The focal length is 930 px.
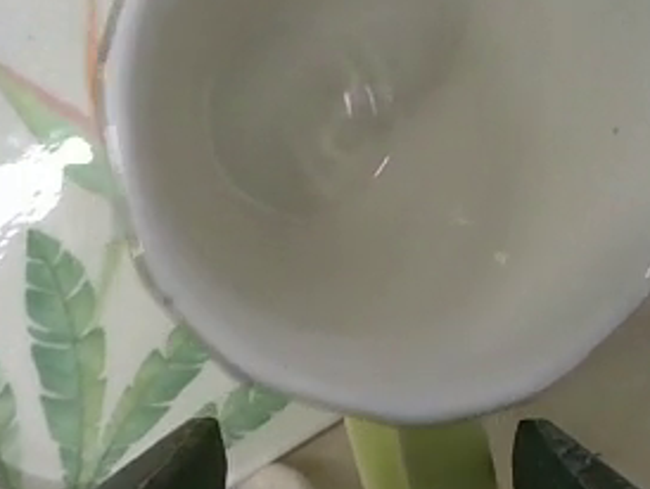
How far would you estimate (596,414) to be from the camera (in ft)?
0.678

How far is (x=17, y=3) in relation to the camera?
0.722 feet

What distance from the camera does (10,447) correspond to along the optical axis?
0.233 meters

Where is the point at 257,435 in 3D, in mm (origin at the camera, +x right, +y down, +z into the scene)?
(-17, 49, 235)

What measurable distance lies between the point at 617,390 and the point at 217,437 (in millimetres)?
105

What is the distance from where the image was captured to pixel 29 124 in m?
0.224

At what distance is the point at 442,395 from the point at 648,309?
5.28 inches

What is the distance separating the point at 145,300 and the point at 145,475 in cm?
12.2

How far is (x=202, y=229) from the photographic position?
12.7cm

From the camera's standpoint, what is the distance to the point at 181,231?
0.119 m

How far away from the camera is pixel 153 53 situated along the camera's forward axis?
0.115 meters

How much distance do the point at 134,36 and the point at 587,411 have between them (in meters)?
0.141

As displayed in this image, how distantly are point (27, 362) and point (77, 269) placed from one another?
1.04 inches

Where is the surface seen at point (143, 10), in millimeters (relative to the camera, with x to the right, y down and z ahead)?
(-21, -27, 113)

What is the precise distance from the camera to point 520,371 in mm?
123

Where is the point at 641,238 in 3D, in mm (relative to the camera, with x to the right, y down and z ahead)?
(44, -1, 129)

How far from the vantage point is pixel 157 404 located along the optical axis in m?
0.237
